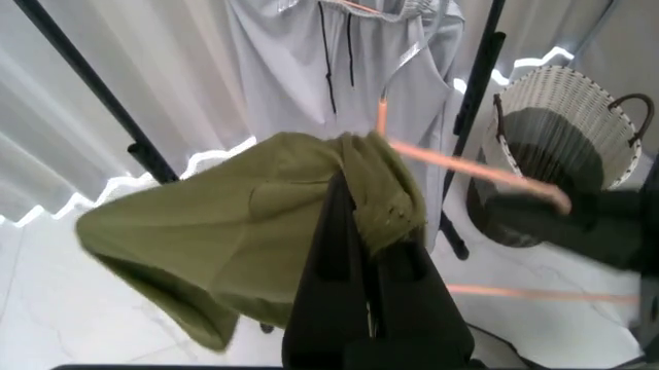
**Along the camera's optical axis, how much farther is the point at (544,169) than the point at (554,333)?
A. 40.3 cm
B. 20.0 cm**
B. 20.0 cm

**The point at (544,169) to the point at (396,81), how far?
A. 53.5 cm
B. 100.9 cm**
B. 100.9 cm

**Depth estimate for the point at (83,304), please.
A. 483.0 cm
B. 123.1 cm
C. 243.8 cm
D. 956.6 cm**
B. 123.1 cm

